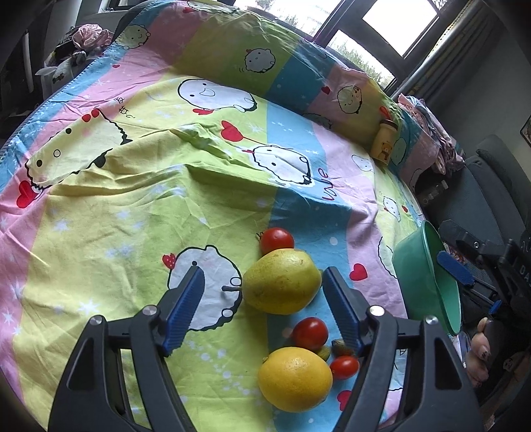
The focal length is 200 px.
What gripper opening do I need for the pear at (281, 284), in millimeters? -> about 57 millimeters
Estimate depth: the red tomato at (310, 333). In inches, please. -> about 5.7 inches
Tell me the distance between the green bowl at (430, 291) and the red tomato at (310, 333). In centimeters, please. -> about 16.0 centimeters
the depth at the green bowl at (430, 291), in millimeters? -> about 170 millimeters
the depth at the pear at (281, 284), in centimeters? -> about 13.6 centimeters
